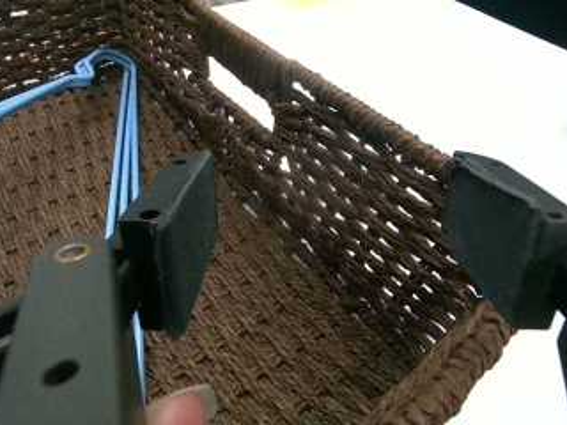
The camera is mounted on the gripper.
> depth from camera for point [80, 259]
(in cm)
7.4 centimeters
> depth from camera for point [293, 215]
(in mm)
234 millimeters
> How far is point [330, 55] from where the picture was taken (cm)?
44.2 centimeters
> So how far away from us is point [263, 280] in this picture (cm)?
23.2 centimeters
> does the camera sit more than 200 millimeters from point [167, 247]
Nope
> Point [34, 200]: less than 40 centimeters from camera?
Yep
